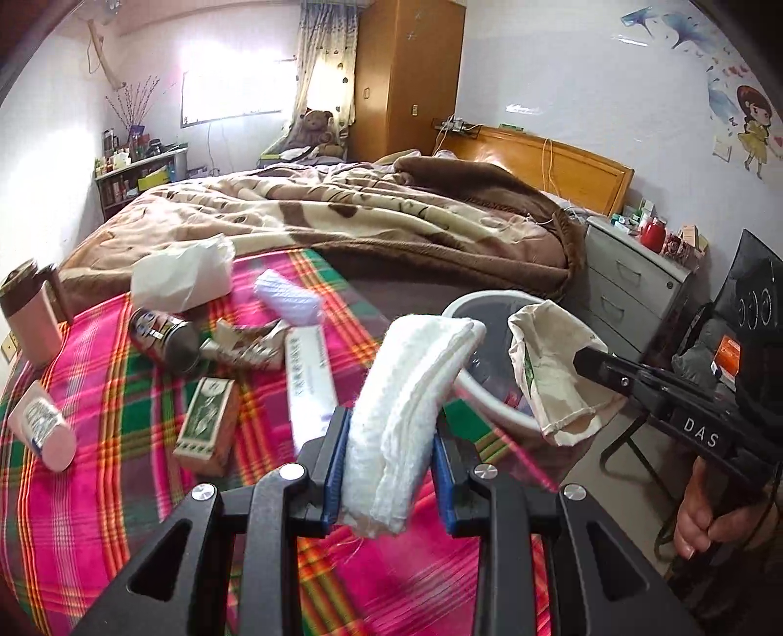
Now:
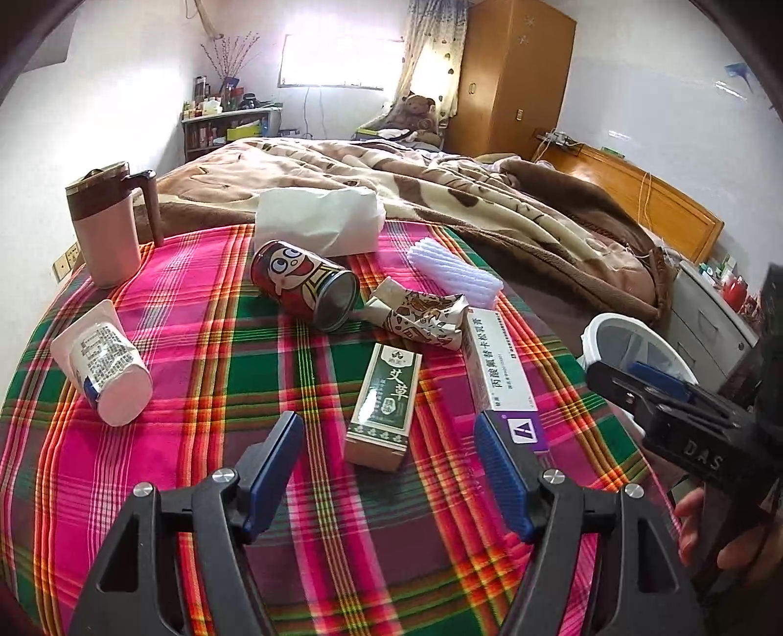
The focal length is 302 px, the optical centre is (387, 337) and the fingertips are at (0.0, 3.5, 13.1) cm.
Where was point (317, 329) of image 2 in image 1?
[177, 373]
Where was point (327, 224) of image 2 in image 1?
[184, 281]
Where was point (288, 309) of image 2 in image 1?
[156, 362]
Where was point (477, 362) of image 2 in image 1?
[289, 377]
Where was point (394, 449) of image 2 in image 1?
[202, 458]
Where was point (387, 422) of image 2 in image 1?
[199, 439]
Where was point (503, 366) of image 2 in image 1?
[309, 376]
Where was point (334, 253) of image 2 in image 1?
[195, 303]
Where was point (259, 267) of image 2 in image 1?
[131, 334]
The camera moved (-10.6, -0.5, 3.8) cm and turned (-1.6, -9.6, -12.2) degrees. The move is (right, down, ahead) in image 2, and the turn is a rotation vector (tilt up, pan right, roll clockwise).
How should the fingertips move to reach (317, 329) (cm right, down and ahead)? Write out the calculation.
In image 1: (177, 373)
Lens distortion: too large to triangulate
Depth ≈ 21.9 cm
Right of the camera = (x - centre x) · depth / focal length = (317 - 387) · 21.9 / 302 = -5.1 cm
Down from the camera = (y - centre y) · depth / focal length = (329 - 337) · 21.9 / 302 = -0.6 cm
Offset = (right, down, depth) - fingertips = (-5.1, -0.6, 21.9) - (0.0, 3.5, 13.1) = (-5.1, -4.1, 8.8) cm
Between the fingers? no
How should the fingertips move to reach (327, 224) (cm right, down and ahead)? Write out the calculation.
In image 1: (184, 281)
Lens distortion: too large to triangulate
Depth ≈ 28.0 cm
Right of the camera ≈ -5.9 cm
Down from the camera ≈ -11.2 cm
Offset = (right, down, depth) - fingertips = (-5.9, -11.2, 28.0) - (0.0, 3.5, 13.1) = (-5.9, -14.7, 14.9) cm
Between the fingers? no
